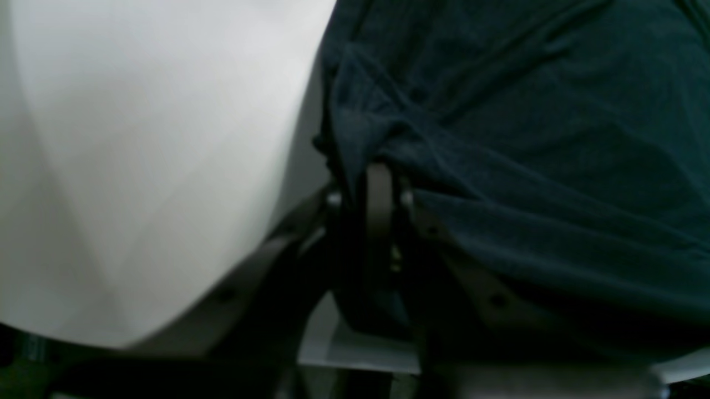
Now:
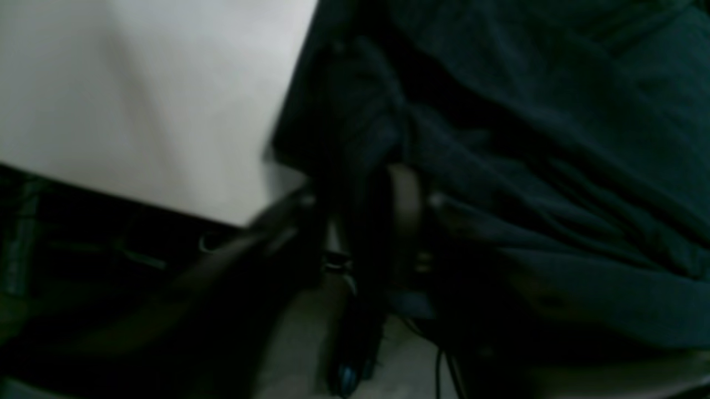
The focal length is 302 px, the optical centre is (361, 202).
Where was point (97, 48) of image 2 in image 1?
[60, 240]
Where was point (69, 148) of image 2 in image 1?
[43, 315]
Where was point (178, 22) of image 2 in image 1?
[120, 209]
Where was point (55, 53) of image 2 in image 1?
[30, 249]
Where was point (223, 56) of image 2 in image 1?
[156, 226]
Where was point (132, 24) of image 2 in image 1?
[85, 218]
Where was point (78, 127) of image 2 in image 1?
[49, 298]
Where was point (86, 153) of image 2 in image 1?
[55, 317]
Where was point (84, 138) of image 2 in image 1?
[53, 306]
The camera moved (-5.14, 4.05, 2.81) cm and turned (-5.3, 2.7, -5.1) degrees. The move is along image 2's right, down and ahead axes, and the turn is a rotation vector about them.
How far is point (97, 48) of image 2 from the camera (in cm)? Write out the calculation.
Match in image 1: (60, 240)
Lens distortion: small
Without the rotation = (60, 240) rotated by (5.3, -2.7, 5.1) degrees = (30, 184)
Shift in y = 184 - 48 = 136 px
Pixels from centre = 184 - 202 = -18 px
Depth = (focal length × move down - pixels from centre × move ahead) / shift = (302 × 4.05 - (-18) × 2.81) / 136 = (1223.1 - (-50.58)) / 136 = 1273.68 / 136 = 9.4 cm
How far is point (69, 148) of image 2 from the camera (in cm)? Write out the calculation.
Match in image 1: (43, 315)
Lens distortion: too large to triangulate
Estimated depth ≈ 9.2 cm
